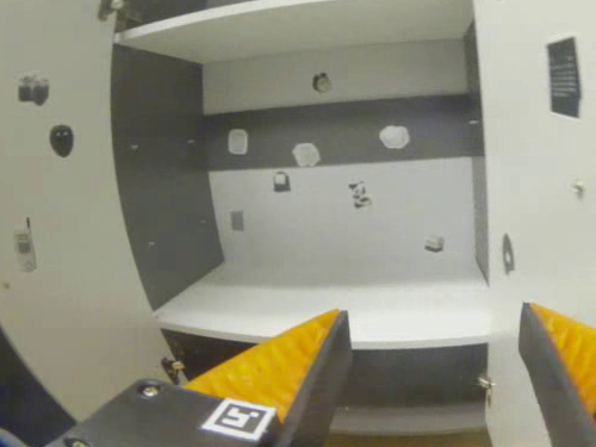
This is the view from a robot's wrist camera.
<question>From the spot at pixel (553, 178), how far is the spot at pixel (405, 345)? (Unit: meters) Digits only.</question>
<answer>0.37</answer>
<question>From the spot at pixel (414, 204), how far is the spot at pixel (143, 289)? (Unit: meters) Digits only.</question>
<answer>0.51</answer>
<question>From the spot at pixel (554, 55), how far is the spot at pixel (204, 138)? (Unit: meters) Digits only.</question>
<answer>0.71</answer>
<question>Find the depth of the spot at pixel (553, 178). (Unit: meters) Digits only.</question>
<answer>0.17</answer>
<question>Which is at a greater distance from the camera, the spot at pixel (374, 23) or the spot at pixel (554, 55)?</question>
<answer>spot at pixel (374, 23)</answer>
